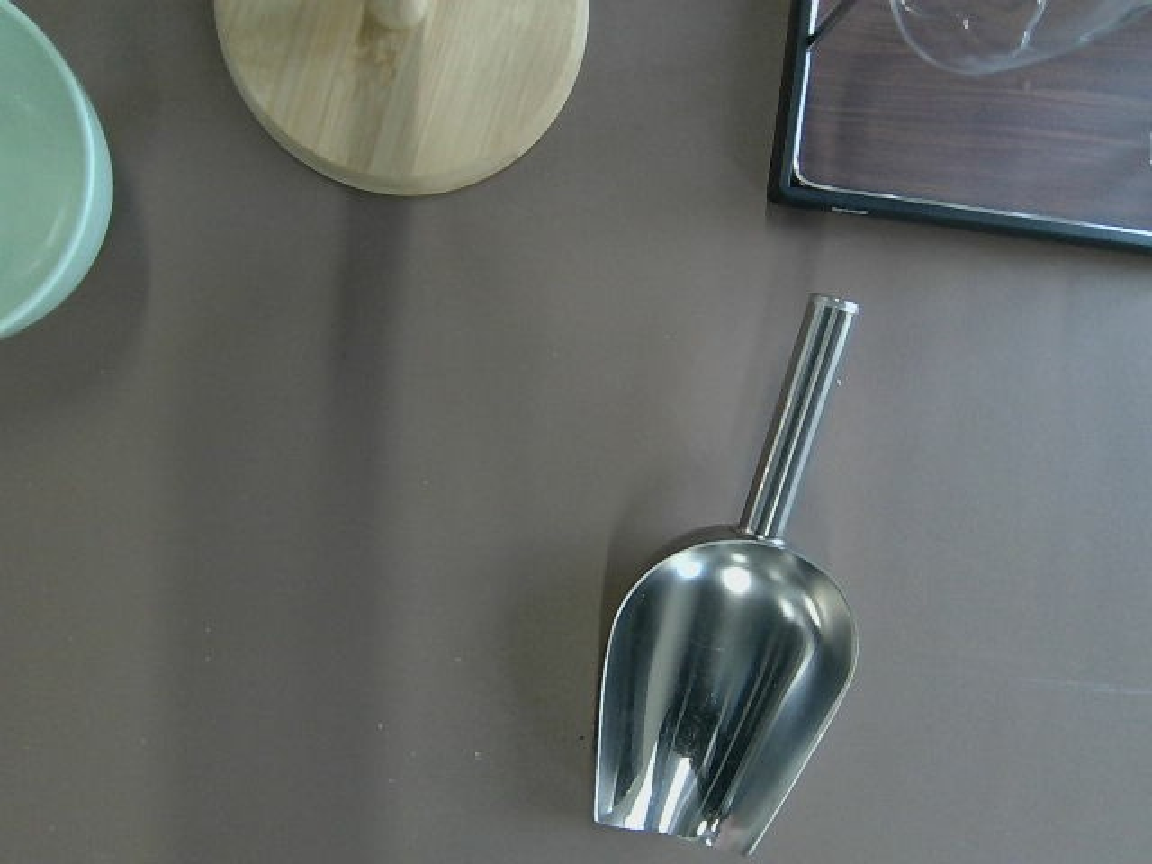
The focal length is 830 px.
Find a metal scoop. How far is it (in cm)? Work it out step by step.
Position in the image: (729, 661)
Endpoints: (683, 539), (854, 632)
Apparent size = sqrt((854 - 683)^2 + (632 - 539)^2) = 195 px
Physical size ≈ 7.6 cm
Distance = focal length * physical size / apparent size = 830 * 7.6 / 195 = 32.3 cm
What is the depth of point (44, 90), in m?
0.30
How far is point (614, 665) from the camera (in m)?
0.34
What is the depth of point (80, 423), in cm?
34.4
